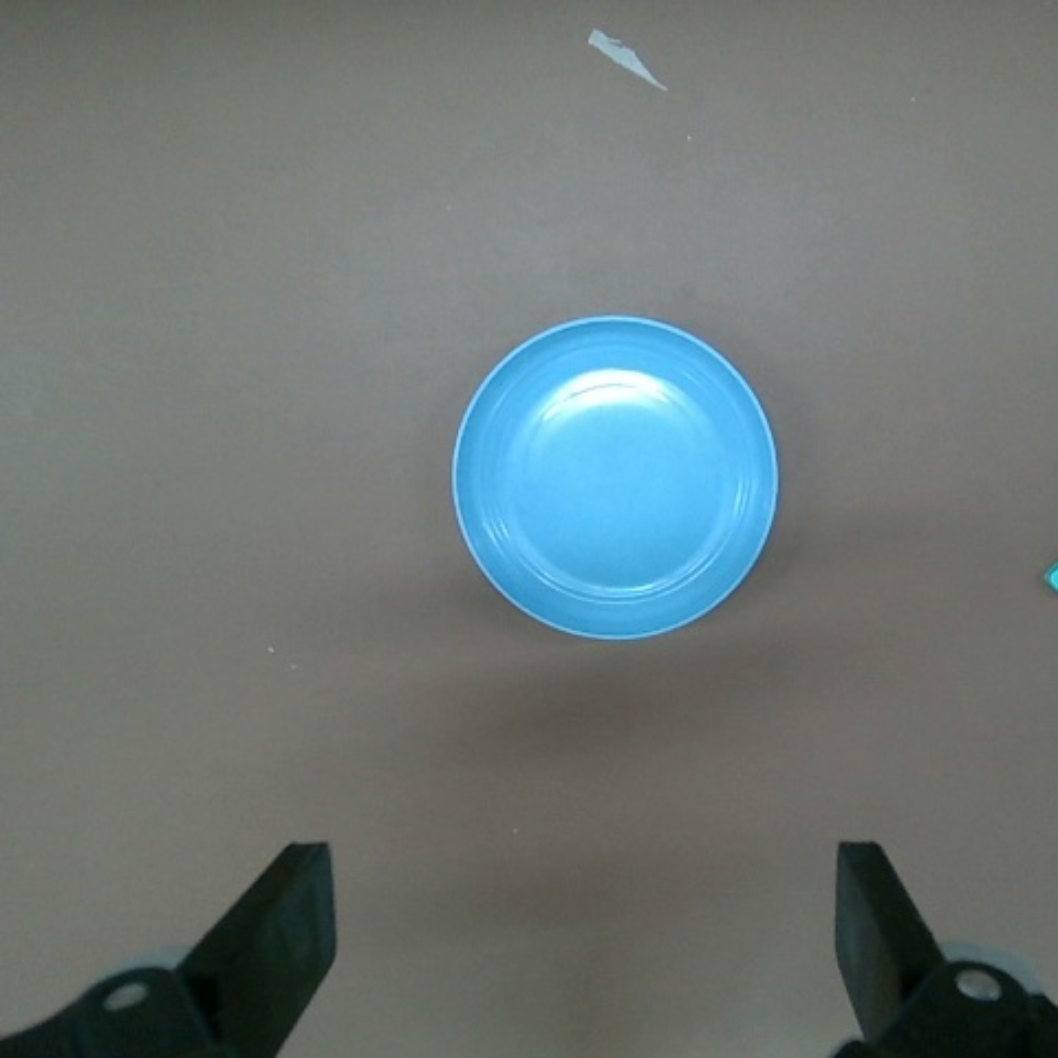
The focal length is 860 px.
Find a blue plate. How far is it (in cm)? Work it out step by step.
Position in the image: (613, 452)
Edge pixels: (452, 478), (776, 478)
Apparent size = 776 - 452 = 324 px
True size ~ 19.8 cm
Distance = focal length * true size / apparent size = 860 * 19.8 / 324 = 52.6 cm
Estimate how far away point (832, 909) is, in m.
0.600
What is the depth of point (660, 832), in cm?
58.6
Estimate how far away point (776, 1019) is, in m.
0.614
